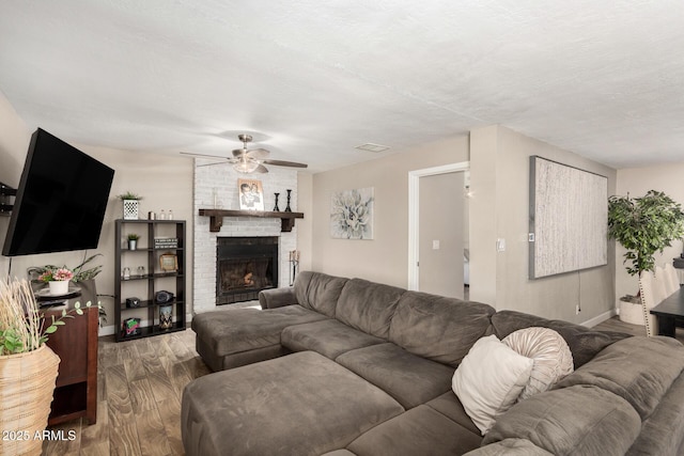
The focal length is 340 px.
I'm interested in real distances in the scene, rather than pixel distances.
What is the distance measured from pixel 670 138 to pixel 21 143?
20.2 feet

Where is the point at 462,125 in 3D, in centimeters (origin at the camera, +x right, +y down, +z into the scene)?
(111, -94, 314)

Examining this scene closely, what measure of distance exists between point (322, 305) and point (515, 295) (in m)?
1.91

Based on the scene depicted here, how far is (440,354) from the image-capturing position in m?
2.31

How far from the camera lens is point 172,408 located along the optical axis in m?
2.53

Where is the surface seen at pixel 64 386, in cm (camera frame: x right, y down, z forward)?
(-194, 111, 239)

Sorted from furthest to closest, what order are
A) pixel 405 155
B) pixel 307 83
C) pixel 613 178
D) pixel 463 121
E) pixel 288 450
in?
1. pixel 613 178
2. pixel 405 155
3. pixel 463 121
4. pixel 307 83
5. pixel 288 450

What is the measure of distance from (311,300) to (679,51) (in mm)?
3394

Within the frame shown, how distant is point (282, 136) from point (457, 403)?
9.38ft

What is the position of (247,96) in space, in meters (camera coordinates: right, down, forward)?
(-0.69, -0.96, 2.50)

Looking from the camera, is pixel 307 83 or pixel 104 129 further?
pixel 104 129

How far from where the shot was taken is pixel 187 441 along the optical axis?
1803 mm

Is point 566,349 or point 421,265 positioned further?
point 421,265

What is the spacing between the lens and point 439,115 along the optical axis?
2889 millimetres

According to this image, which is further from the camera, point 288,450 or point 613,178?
point 613,178

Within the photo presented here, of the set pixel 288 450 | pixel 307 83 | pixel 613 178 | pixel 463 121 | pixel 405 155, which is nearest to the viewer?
pixel 288 450

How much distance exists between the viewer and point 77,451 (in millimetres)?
2057

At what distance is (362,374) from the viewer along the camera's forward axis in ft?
7.32

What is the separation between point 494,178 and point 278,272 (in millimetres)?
3593

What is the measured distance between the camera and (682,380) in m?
1.31

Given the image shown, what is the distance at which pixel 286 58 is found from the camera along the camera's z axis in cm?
193

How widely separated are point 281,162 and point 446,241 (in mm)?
2447

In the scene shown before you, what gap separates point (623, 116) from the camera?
9.34 ft
